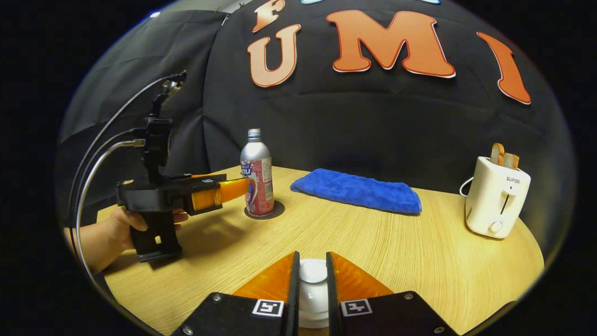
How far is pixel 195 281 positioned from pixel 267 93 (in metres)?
0.702

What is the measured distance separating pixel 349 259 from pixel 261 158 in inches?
9.83

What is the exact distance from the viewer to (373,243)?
0.241m

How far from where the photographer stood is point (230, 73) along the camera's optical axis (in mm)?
719

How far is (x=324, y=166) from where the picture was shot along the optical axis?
1.985 ft

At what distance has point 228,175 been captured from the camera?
672 mm

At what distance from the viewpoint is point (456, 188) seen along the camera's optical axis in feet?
1.159

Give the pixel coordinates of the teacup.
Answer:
(314,311)

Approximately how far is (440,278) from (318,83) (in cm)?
62.7

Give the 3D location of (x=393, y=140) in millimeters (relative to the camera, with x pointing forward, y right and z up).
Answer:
(434, 265, 94)

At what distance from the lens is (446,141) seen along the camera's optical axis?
33.6 cm

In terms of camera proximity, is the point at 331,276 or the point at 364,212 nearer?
the point at 331,276

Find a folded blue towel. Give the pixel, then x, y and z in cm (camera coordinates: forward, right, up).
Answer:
(358,191), at (41.9, 15.2, -6.6)

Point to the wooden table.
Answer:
(396, 251)

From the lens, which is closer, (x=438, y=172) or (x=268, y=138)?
(x=438, y=172)

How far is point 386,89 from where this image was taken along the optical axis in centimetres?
39.2

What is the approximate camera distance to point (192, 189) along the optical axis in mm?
179

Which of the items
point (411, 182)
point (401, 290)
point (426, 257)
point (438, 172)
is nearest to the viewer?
point (401, 290)

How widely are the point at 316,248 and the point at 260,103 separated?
647 mm

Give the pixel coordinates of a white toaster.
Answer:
(495, 199)

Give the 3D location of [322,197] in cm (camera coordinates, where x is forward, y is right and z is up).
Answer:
(43.8, 6.1, -8.6)
